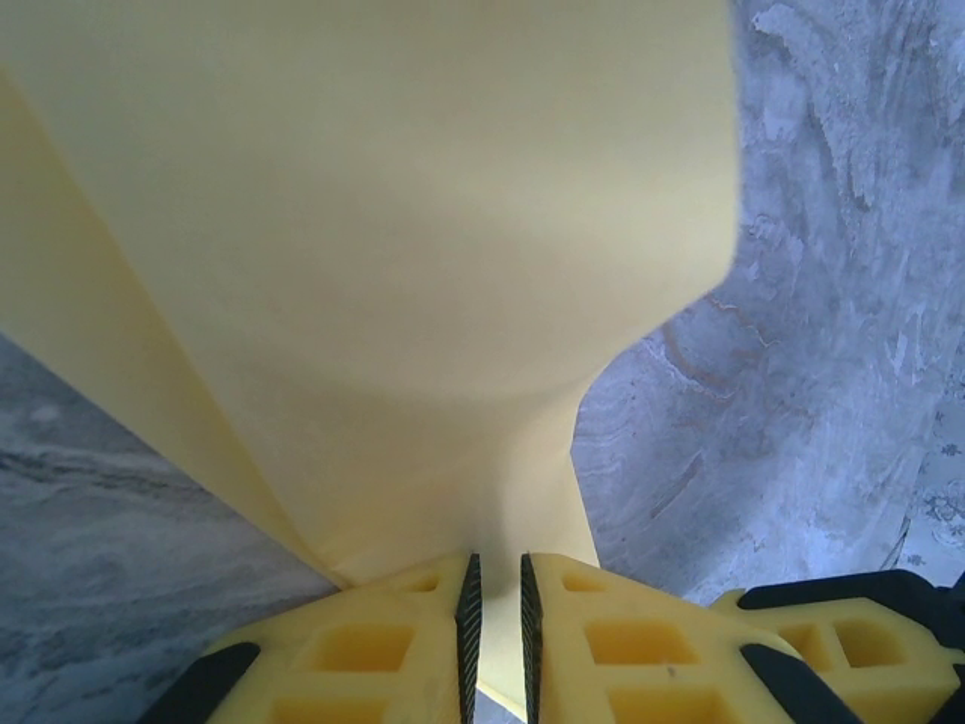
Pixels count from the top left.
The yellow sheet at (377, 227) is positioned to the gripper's left.
